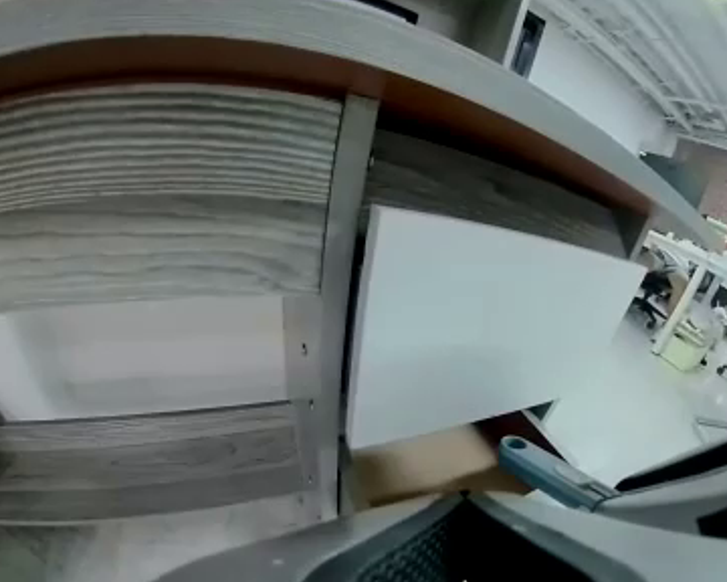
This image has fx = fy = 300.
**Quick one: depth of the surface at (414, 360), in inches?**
5 inches

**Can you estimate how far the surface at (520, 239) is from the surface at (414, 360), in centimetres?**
7 centimetres

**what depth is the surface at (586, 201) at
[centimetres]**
17 centimetres

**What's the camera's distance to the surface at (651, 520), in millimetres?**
62 millimetres

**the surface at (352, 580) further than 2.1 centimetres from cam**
yes

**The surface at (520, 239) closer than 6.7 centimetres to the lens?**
no

